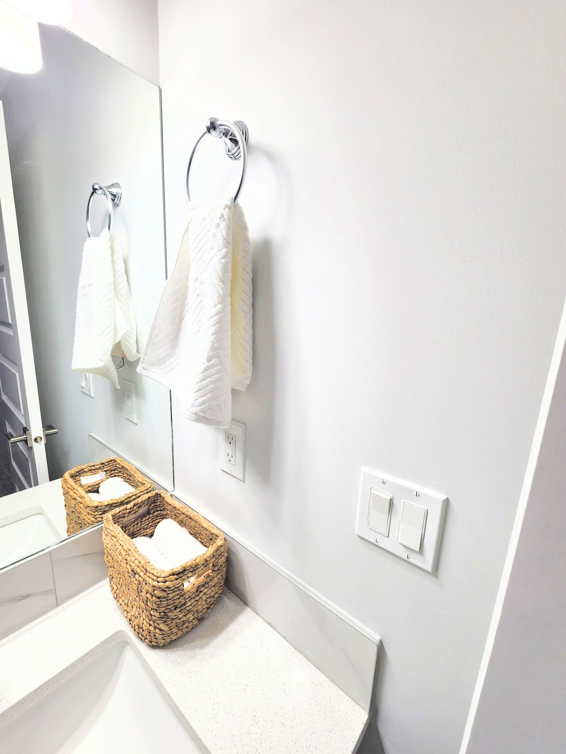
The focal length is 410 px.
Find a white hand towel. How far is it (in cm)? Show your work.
Position in the image: (205, 316)
Edge pixels: (194, 420), (219, 203)
Apparent span = sqrt((219 - 194)^2 + (420 - 203)^2) = 218 px
Physical span ≈ 32.1 cm
Distance from the camera = focal length * physical span / apparent span = 410 * 32.1 / 218 = 60.4 cm
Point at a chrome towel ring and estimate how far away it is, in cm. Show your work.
Position in the image: (230, 147)
Edge pixels: (189, 200), (237, 120)
Apparent span = sqrt((237 - 189)^2 + (200 - 120)^2) = 93 px
Physical span ≈ 13.5 cm
Distance from the camera = focal length * physical span / apparent span = 410 * 13.5 / 93 = 59.5 cm
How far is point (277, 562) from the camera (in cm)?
68.0
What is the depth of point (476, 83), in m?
0.417
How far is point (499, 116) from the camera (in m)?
0.409
